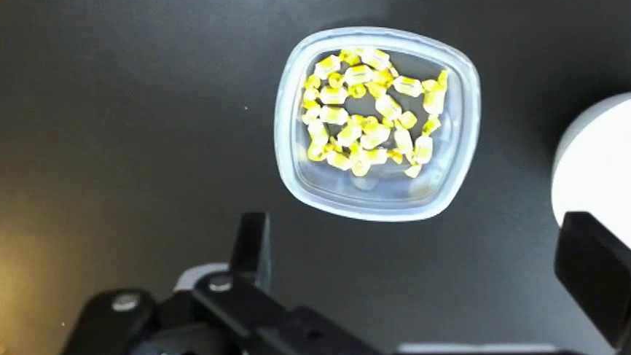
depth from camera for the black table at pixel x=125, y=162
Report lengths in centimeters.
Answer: 58.9 centimeters, roughly.
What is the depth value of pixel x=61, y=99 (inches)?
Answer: 22.4 inches or so.
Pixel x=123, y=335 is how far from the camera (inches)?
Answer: Pixel x=123, y=335 sits about 3.8 inches away.
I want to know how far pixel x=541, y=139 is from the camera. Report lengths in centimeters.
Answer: That's 51.5 centimeters.
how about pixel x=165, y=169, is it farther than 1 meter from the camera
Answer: no
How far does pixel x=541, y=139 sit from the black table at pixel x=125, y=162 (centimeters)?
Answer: Approximately 43.3 centimeters.
